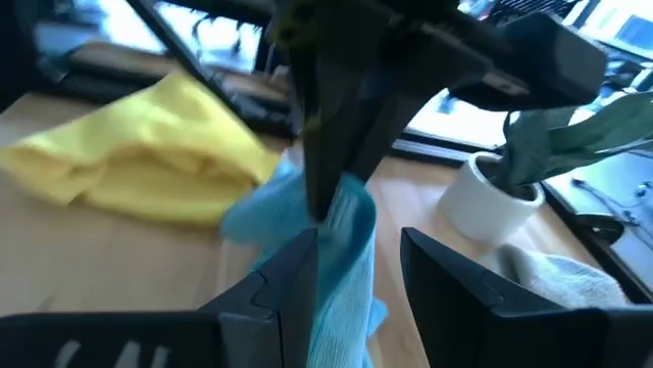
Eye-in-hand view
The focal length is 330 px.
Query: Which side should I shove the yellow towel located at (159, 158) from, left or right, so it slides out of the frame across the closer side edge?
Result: right
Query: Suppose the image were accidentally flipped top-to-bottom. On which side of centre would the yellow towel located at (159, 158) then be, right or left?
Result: left
